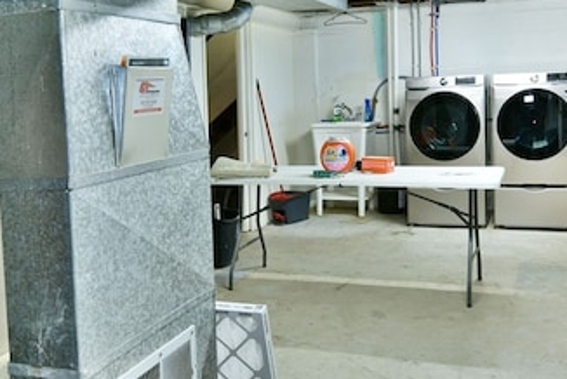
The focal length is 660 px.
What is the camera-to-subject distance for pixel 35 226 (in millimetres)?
1474

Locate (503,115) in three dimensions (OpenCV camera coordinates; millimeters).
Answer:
(1978, -668, 5857)

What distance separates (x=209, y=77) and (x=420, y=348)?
14.3ft

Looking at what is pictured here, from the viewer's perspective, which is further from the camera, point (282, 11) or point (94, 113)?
point (282, 11)

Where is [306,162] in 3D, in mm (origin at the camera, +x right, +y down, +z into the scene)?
(258, -300, 7167)

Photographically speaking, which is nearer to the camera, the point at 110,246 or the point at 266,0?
the point at 110,246

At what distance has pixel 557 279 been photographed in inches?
172

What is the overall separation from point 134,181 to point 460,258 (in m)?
3.82

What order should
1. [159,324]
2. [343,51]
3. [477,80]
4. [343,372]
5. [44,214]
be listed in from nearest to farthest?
1. [44,214]
2. [159,324]
3. [343,372]
4. [477,80]
5. [343,51]

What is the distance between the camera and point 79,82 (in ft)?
4.68

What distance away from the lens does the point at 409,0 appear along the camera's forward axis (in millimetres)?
6575

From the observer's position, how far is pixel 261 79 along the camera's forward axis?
6323 millimetres

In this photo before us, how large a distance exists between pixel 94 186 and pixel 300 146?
5.69m

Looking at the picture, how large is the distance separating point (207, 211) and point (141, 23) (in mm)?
596

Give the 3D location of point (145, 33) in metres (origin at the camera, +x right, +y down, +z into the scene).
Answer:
(-0.36, -0.40, 1.68)

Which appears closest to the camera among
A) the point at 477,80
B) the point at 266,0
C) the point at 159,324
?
the point at 159,324

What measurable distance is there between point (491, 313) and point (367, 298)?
0.75 m

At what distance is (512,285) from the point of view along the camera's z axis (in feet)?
14.0

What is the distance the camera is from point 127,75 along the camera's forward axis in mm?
1514

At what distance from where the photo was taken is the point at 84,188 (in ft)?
4.78

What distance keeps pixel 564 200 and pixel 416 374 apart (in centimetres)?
333

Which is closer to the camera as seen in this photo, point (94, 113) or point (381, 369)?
point (94, 113)

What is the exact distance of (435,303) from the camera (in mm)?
3986
